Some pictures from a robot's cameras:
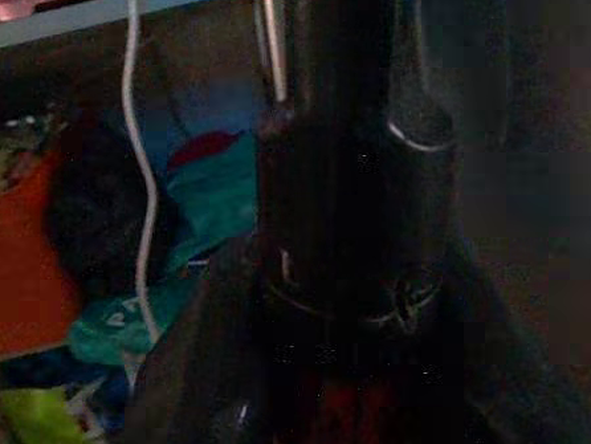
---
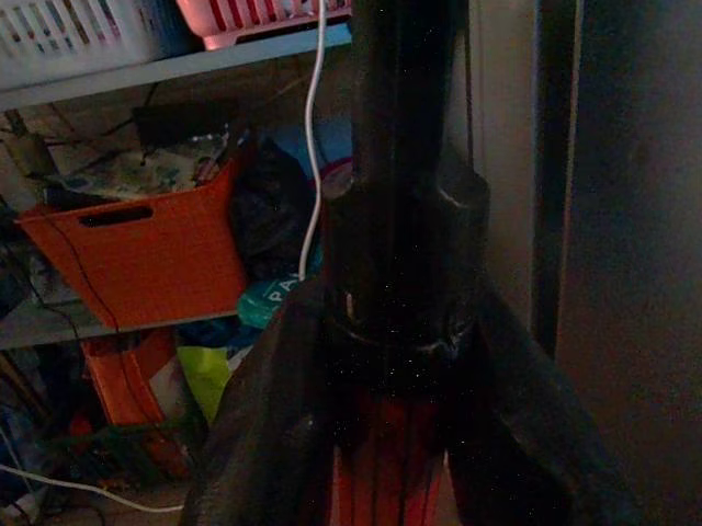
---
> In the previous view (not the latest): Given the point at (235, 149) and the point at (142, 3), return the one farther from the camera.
point at (235, 149)
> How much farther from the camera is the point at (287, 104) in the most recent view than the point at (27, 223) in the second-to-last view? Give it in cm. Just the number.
30.9
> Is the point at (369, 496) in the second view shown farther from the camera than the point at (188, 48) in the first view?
no
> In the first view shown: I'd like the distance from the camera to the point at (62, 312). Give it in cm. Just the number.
61.0
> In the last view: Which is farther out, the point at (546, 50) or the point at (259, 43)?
point at (259, 43)
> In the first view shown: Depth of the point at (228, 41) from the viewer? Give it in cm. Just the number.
84.3
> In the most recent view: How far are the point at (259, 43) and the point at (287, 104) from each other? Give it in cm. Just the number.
36.4
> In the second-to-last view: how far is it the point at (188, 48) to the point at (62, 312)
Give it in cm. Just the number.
45.7
